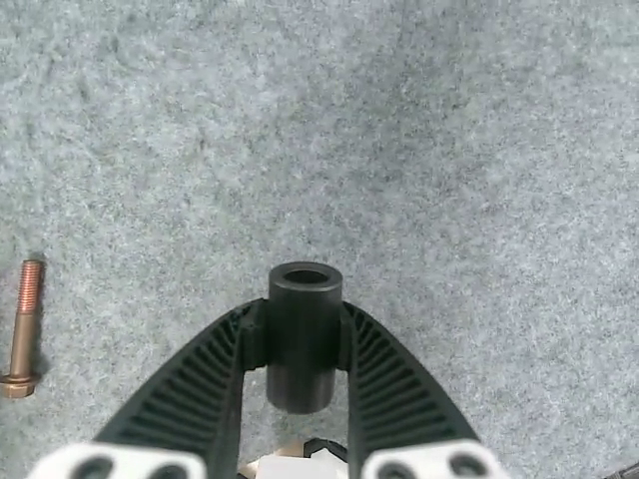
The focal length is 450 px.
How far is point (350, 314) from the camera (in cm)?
12.9
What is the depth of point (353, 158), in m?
0.257
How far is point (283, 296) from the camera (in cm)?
11.8
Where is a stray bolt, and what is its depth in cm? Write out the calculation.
Location: (23, 326)
Edges: (18, 397), (26, 259)
Apparent size = √((26 − 18)² + (397 − 259)²) = 138 px
Real size ≈ 7.5 cm
Distance = focal length × real size ÷ apparent size = 450 × 7.5 ÷ 138 = 24.5 cm
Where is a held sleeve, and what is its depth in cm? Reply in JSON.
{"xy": [305, 300], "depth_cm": 11.6}
